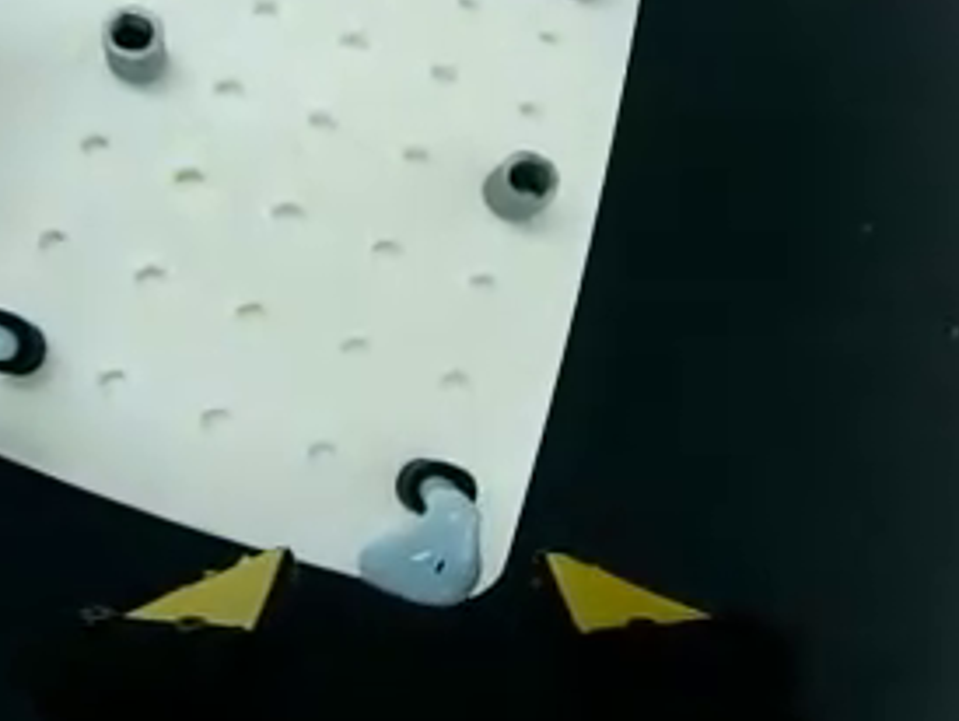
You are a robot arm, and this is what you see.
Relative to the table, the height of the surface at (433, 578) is 4.3 centimeters.
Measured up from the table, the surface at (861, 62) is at 0.0 centimeters.
